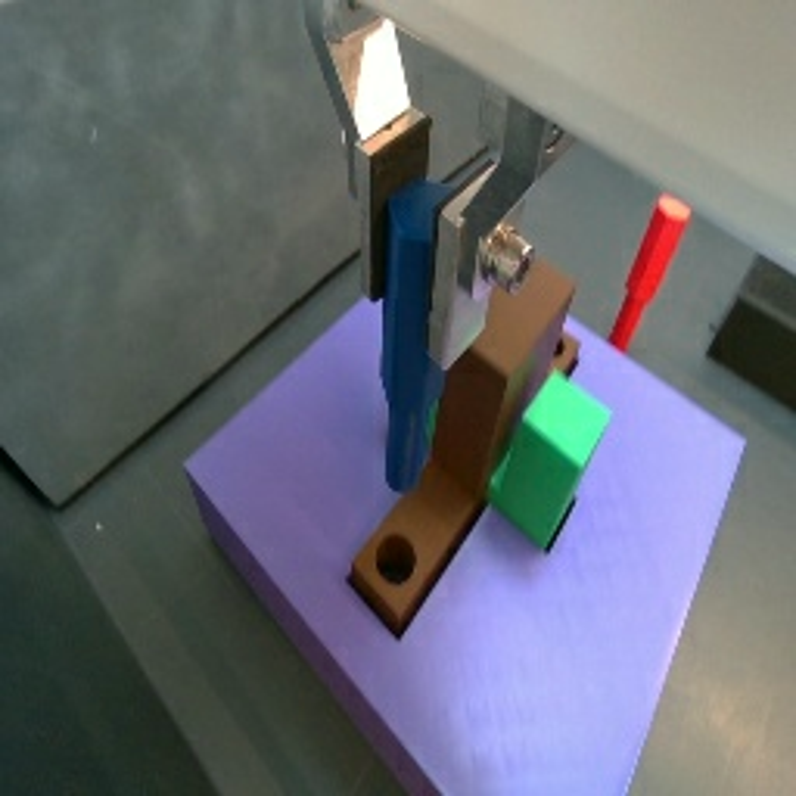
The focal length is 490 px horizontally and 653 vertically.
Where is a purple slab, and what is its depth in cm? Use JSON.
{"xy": [527, 670], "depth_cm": 21.5}
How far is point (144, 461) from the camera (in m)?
0.32
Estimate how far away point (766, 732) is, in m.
0.26
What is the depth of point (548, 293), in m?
0.22
